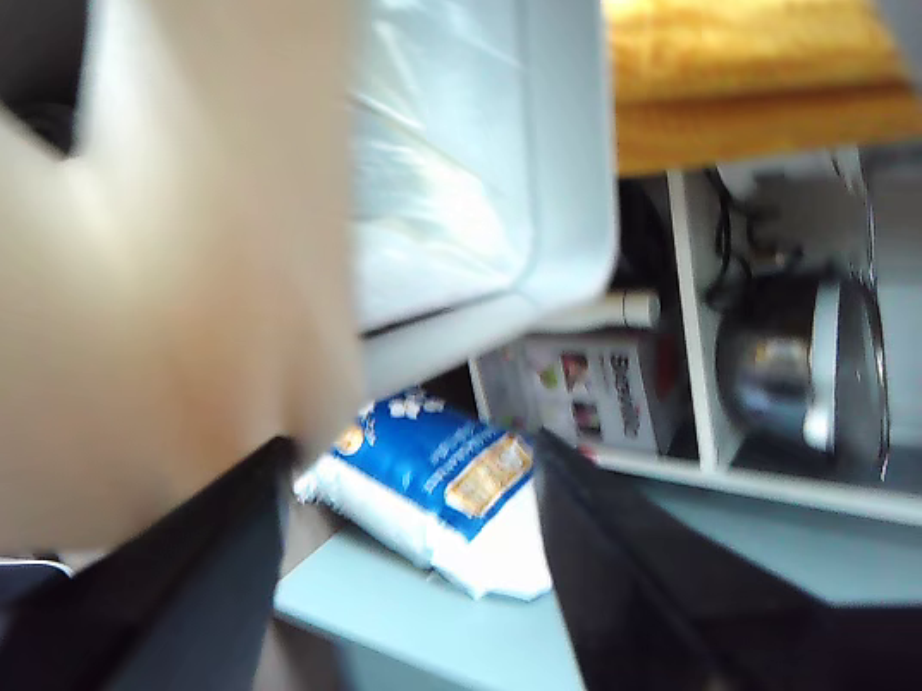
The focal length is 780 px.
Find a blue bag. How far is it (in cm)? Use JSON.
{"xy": [424, 494], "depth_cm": 100.6}
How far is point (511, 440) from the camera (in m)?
1.085
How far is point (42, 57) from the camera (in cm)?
35.4
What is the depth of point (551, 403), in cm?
111.5
